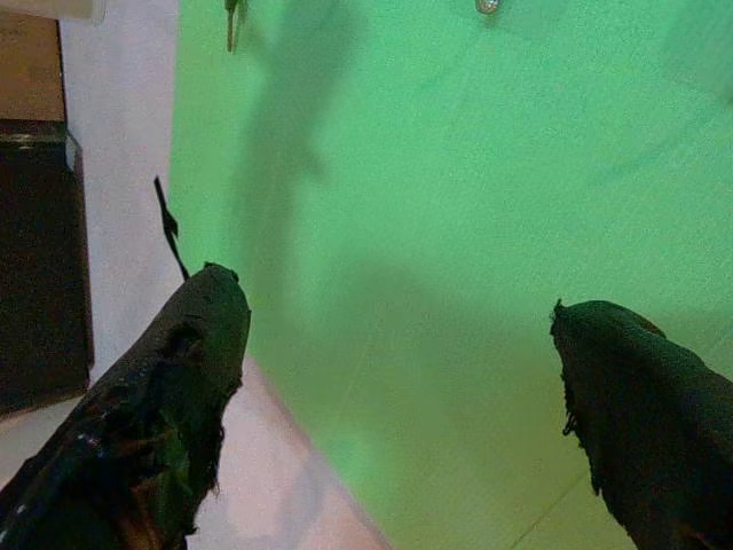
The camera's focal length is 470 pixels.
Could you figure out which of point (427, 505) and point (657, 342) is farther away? Point (427, 505)
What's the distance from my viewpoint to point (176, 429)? 64 millimetres
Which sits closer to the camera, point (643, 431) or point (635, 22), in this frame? Point (643, 431)
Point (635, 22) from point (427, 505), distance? 230 millimetres
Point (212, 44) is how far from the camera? 308 millimetres
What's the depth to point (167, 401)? 63 millimetres
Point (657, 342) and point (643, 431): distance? 15 millimetres
